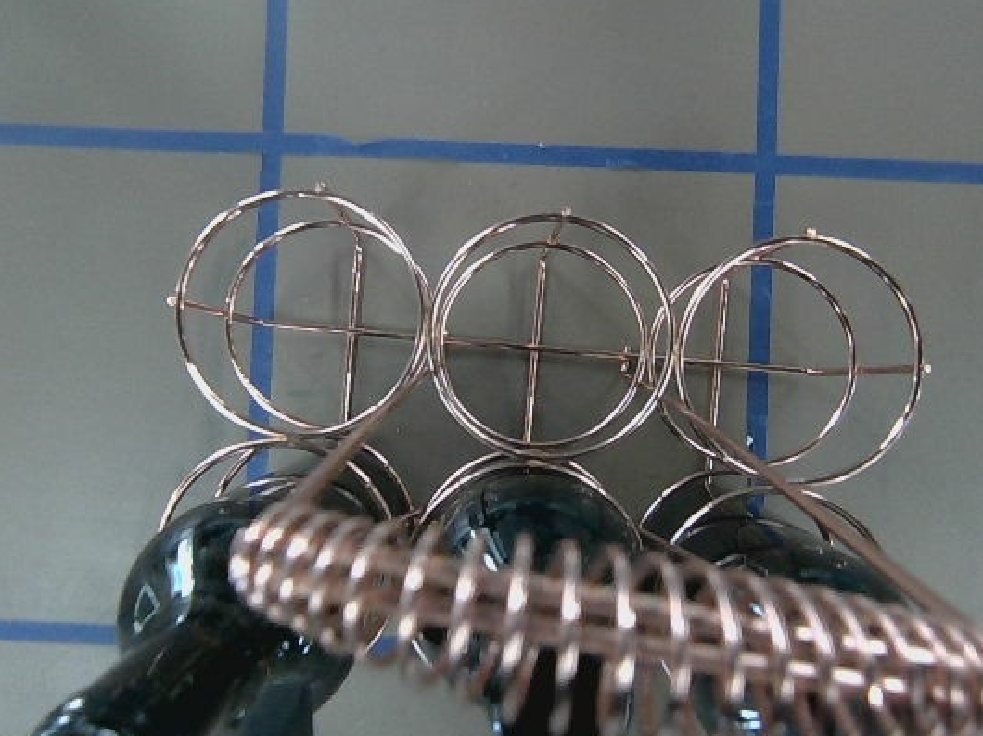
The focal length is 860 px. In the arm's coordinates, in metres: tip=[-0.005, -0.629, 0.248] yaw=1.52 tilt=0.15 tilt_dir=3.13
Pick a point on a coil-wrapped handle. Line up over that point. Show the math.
Coil-wrapped handle: pixel (651, 647)
Going straight down, the gripper lands at: (536, 527)
Offset right in the picture ~ 0.005 m
Offset up in the picture ~ 0.025 m (measured in the arm's xy plane; from this camera angle, the point appears below the landing spot)
Picture right, in the arm's axes = (cos(yaw), sin(yaw)) = (cos(1.52), sin(1.52)) = (0.051, 0.999)
Picture up, in the arm's axes = (-sin(yaw), cos(yaw)) = (-0.999, 0.051)
Move = offset right * picture right + offset up * picture up = 0.005 * (0.051, 0.999) + 0.025 * (-0.999, 0.051) = (-0.025, 0.006) m
New position = tip + move = (-0.005, -0.629) + (-0.025, 0.006) = (-0.030, -0.623) m
Distance to move = sqrt((-0.025)**2 + 0.006**2) = 0.026 m
Lined up to begin with (within 0.02 m)? 0.026 >= 0.02, so no
